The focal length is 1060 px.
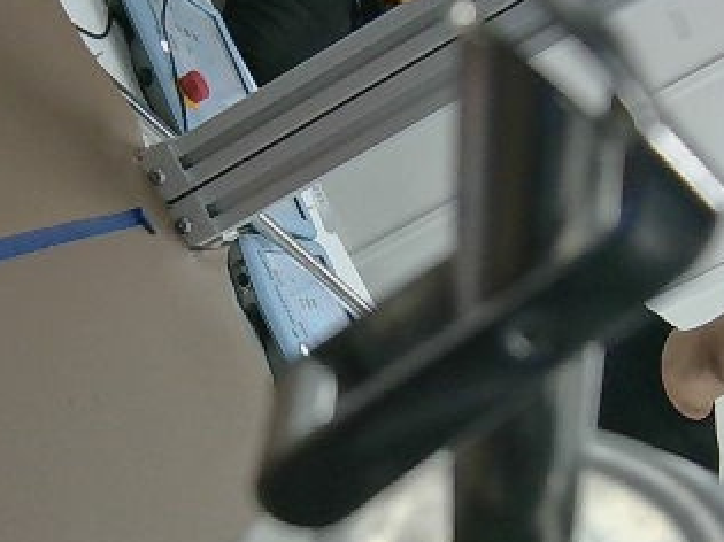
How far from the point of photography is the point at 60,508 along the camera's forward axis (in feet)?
1.388

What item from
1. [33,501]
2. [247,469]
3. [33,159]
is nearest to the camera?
[33,501]

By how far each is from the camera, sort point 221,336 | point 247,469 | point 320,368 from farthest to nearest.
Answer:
point 221,336 > point 247,469 > point 320,368

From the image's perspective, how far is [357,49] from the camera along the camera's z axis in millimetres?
608

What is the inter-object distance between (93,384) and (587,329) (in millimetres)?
400

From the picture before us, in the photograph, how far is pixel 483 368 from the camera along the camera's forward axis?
0.403 ft

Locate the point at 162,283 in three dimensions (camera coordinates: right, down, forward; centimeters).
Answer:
(-11.3, 0.7, 60.3)

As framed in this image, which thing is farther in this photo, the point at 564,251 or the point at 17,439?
the point at 17,439

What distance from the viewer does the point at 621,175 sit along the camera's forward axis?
114 mm

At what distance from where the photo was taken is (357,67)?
1.997 feet

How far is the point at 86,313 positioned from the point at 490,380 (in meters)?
0.420

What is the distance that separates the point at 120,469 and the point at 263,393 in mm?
189

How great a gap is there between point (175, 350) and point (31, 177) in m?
0.118

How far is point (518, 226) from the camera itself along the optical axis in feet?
0.392

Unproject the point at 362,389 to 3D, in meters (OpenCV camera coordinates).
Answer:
(0.000, 0.015, 0.132)

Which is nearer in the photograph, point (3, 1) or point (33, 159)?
point (33, 159)

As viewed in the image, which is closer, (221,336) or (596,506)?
(596,506)

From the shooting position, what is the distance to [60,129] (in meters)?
0.585

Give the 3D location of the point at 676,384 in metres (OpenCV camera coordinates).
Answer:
(0.510, 0.184, 1.701)

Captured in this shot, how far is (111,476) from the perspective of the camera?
1.526 ft

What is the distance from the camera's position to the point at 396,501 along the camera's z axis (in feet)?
0.505

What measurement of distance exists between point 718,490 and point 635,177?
6.7 centimetres

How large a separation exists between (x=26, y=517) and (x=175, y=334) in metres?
0.199
